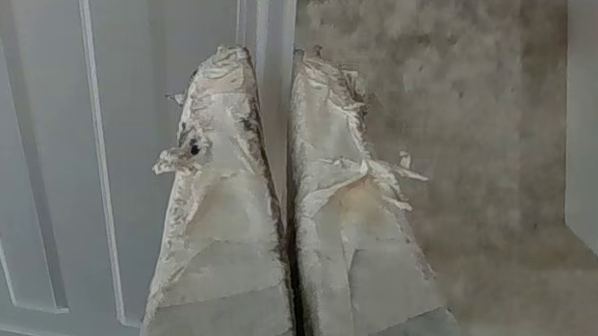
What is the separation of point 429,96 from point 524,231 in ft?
0.511

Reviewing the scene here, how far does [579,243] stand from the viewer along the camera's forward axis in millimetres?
627

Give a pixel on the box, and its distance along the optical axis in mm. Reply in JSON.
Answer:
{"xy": [589, 143], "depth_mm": 558}

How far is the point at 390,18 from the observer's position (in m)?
0.581

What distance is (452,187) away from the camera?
2.001 feet

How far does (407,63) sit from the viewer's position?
58.8 cm

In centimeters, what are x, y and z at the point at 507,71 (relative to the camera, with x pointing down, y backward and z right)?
(-9.0, -59.5, 18.9)

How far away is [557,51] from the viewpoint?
1.951 ft

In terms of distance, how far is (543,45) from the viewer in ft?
1.946

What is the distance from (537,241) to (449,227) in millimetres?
83

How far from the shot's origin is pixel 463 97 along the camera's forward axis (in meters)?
0.597

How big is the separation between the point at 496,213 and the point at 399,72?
0.528 ft

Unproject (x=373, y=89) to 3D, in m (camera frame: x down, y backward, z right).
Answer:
(-0.075, -0.590, 0.068)

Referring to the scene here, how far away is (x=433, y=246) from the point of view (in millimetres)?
620
